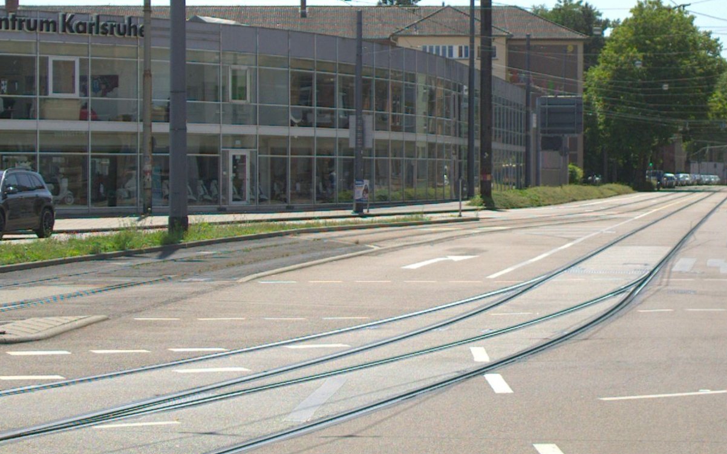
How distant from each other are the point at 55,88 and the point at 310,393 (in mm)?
59922

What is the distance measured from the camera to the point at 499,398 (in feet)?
46.8

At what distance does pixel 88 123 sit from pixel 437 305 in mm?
51090

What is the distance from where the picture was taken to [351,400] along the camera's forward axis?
13921 mm

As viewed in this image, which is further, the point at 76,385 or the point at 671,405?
the point at 76,385

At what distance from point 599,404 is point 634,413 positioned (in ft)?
1.89

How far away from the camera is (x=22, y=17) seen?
7225 cm

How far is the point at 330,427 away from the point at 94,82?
62514 millimetres

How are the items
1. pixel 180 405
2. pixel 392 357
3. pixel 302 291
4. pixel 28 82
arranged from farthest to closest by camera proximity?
pixel 28 82, pixel 302 291, pixel 392 357, pixel 180 405

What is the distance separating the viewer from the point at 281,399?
13892 mm

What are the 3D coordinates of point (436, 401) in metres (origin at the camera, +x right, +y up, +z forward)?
(0.49, -1.16, 13.88)

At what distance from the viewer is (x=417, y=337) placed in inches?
774

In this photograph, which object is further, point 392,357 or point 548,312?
point 548,312

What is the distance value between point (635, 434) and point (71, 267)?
19822mm

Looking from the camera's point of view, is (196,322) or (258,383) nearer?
(258,383)

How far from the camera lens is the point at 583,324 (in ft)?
70.4

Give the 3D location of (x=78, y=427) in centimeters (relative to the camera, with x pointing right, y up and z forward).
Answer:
(-171, -119, 1240)

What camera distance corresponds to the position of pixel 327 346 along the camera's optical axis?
18232 mm

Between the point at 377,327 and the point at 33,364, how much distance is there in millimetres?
5139

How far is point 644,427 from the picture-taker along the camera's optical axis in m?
12.3

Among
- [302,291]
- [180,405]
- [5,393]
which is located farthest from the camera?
[302,291]

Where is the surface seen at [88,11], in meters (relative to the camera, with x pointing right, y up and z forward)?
(-9.86, 7.66, 73.87)

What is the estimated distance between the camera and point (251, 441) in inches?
464
